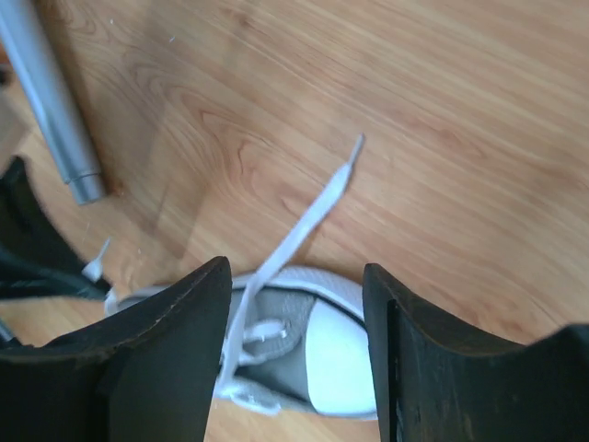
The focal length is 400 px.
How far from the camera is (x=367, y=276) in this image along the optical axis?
0.406 feet

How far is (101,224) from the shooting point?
365 millimetres

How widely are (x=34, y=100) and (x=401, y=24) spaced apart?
0.287m

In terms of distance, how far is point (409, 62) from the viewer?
0.208 m

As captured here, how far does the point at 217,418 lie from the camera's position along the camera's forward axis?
34.2cm

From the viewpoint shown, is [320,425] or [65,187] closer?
[320,425]

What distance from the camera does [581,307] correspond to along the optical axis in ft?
0.627

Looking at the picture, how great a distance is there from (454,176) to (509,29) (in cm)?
7.4

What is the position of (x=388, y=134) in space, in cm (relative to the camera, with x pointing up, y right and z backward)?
(4.9, 5.4, -22.1)

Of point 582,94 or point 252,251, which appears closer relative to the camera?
point 582,94

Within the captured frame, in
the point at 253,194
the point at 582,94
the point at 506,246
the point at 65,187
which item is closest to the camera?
the point at 582,94

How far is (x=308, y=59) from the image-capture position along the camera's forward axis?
0.236m

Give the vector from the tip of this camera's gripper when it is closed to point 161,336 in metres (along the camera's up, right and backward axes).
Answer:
(-0.006, -0.027, 0.068)

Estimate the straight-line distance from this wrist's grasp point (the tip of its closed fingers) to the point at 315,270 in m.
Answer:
0.103

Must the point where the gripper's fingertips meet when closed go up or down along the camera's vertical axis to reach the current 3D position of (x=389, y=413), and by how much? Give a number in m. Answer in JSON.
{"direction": "down", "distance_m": 0.029}

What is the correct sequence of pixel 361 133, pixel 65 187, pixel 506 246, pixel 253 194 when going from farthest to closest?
pixel 65 187, pixel 253 194, pixel 361 133, pixel 506 246

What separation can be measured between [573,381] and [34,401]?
0.059 m

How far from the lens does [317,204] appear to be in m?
0.252

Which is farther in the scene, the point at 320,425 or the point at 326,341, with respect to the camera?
the point at 320,425

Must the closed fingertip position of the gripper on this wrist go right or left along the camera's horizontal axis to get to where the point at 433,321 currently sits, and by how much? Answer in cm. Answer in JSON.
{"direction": "right", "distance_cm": 2.9}

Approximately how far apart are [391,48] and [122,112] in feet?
0.726

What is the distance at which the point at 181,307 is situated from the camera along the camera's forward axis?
9.9cm

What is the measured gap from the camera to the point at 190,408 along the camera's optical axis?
0.317 feet

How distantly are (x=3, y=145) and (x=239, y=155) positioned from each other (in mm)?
136

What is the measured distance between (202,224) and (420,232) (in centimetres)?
16.4

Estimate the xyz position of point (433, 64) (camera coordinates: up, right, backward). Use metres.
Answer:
(0.082, 0.073, -0.203)

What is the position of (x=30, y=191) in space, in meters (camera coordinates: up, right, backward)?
(0.017, -0.153, -0.234)
